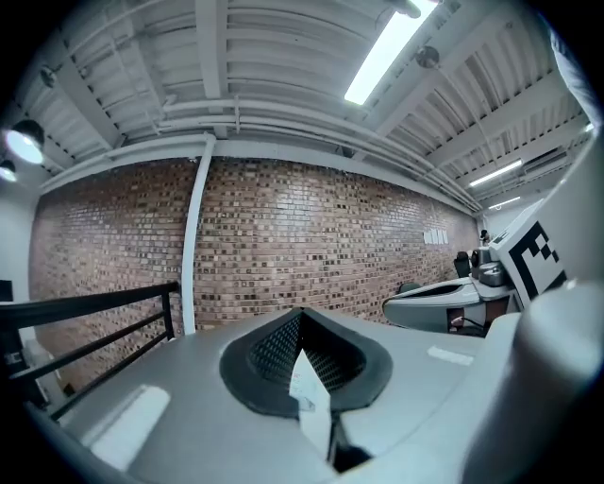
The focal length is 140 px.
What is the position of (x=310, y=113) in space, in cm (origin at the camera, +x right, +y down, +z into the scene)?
(8.5, -125.6, 114.1)

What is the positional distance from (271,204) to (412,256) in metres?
2.214

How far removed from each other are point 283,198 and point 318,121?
1.196 m

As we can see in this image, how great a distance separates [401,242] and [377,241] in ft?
1.720

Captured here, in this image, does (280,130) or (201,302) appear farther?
(280,130)

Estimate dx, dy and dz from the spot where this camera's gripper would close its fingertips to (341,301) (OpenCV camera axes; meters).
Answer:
(0.418, 0.615, 1.362)

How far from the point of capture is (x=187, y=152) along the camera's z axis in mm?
1246

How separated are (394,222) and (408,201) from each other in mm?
665

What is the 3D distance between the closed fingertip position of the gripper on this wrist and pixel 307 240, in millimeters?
1375

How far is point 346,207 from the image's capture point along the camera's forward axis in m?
1.702

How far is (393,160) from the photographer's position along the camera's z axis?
180.0cm

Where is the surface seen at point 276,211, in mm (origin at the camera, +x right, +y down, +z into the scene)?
(-273, -302, 1446)

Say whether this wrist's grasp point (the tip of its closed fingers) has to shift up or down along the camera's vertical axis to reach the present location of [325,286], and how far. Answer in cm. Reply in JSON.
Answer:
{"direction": "down", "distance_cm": 43.6}

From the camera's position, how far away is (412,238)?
1.986 metres

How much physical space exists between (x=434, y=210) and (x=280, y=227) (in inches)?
128.34

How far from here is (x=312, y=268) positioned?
1.448 metres

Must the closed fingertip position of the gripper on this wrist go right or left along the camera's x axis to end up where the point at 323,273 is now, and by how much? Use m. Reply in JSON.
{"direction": "right", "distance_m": 0.211}

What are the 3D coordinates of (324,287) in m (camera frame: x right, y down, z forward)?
(0.228, 0.499, 1.445)

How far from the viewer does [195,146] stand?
1.277 meters

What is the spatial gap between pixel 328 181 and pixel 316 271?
110.0 centimetres

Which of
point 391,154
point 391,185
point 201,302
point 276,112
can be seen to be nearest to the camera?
point 201,302

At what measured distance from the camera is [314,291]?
141.2 cm

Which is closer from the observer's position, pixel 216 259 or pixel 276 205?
pixel 216 259

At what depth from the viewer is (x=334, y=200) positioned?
1.666 metres

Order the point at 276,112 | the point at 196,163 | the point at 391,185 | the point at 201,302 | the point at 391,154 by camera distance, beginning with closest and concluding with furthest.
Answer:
the point at 201,302 < the point at 196,163 < the point at 276,112 < the point at 391,154 < the point at 391,185

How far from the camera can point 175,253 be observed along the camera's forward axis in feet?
3.591
